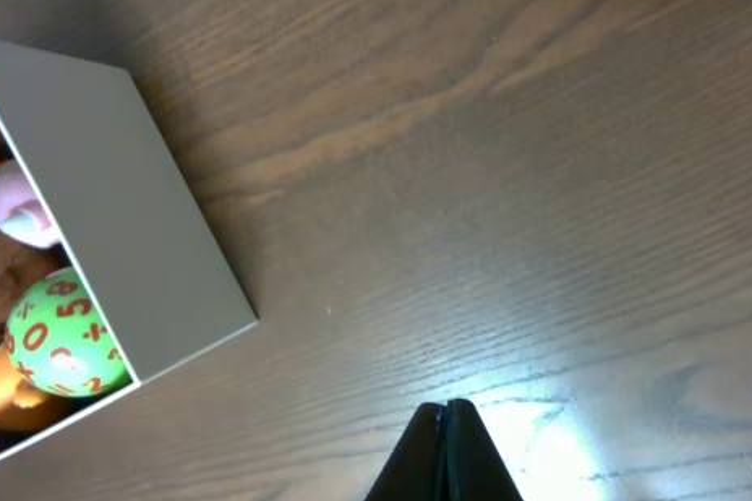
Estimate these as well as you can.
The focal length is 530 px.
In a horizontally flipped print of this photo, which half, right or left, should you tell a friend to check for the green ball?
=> right
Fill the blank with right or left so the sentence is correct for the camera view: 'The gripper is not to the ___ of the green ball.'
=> left
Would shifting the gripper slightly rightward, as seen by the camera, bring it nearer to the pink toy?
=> no
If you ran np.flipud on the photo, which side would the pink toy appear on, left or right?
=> left
